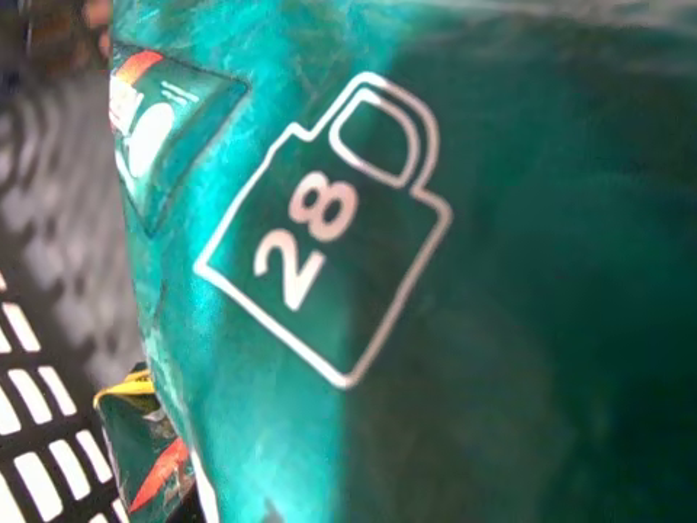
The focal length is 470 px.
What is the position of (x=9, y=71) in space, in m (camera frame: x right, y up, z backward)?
(-0.176, 0.099, -0.248)

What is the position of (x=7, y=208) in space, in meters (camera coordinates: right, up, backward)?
(-0.185, 0.029, -0.260)

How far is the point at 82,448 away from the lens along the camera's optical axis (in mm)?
226

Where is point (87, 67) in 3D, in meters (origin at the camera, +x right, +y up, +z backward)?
(-0.146, 0.109, -0.268)

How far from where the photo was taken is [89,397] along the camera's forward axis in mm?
245

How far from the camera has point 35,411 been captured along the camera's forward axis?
0.701 ft

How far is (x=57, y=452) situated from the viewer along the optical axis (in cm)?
21.2

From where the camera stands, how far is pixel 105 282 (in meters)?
0.258

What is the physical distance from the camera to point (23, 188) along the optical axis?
263 millimetres

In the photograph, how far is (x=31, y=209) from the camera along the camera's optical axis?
26.1 centimetres

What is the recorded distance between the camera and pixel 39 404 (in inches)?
8.62

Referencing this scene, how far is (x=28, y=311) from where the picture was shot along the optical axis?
0.247m

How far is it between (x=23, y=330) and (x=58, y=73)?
0.140 m
